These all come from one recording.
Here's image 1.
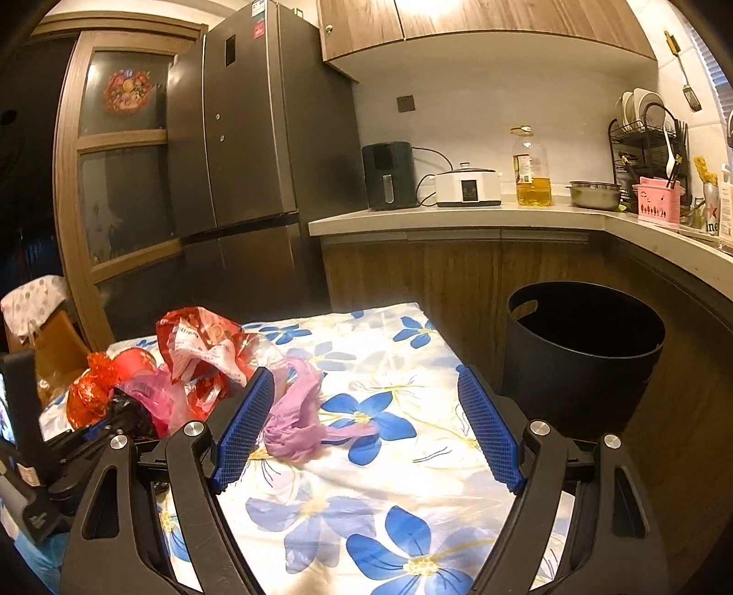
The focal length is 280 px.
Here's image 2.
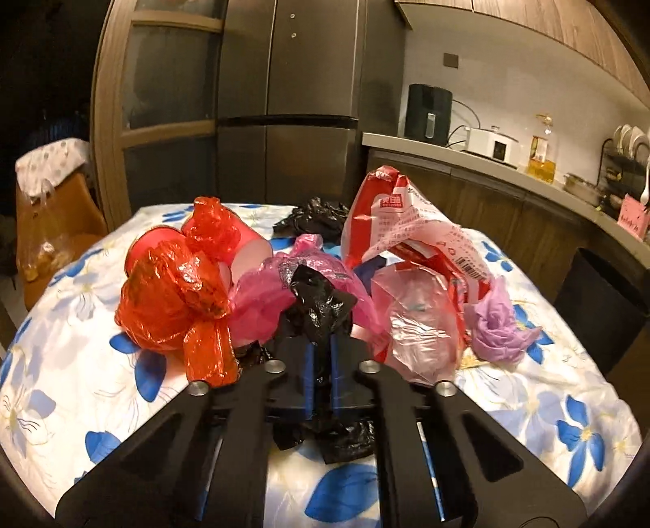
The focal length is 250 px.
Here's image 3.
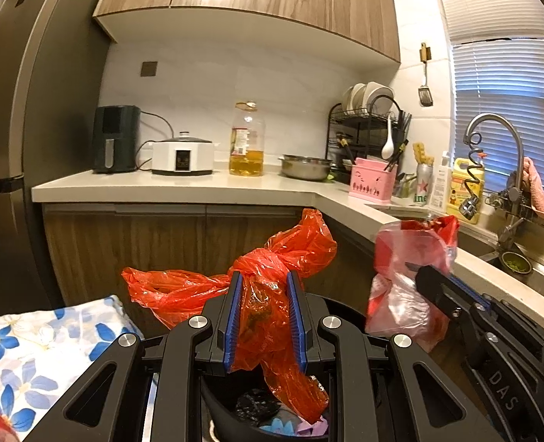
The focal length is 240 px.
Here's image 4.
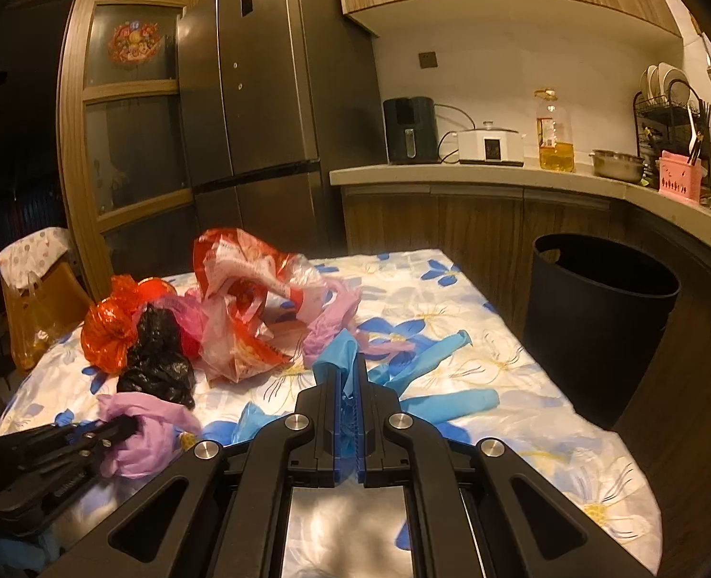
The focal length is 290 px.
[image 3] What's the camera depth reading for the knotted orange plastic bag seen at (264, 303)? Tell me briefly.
Around 11.4 centimeters.
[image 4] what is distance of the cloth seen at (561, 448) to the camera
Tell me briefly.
Roughly 15.1 centimeters.
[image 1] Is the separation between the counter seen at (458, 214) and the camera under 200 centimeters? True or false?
true
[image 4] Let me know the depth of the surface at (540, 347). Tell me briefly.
I'd say 30.3 centimeters.
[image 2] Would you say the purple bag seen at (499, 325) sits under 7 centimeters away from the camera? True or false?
false
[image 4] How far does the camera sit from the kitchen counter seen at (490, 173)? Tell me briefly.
The camera is 74.6 centimeters from the kitchen counter seen at (490, 173).
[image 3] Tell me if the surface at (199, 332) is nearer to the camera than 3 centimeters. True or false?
false
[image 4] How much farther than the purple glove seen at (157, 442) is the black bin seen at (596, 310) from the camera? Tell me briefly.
My estimate is 7.2 centimeters.
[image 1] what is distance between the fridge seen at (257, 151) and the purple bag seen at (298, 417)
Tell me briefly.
The distance is about 88.6 centimeters.
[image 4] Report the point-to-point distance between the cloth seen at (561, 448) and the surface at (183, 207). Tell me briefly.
155.9 centimeters or so.
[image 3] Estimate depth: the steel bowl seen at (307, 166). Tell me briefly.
Estimated at 107.5 centimeters.
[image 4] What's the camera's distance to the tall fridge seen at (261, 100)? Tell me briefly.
Somewhere near 83.3 centimeters.
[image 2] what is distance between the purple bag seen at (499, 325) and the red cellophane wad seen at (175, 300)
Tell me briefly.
The distance is about 23.9 centimeters.
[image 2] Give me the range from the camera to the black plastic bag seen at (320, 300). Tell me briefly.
Roughly 11.3 centimeters.
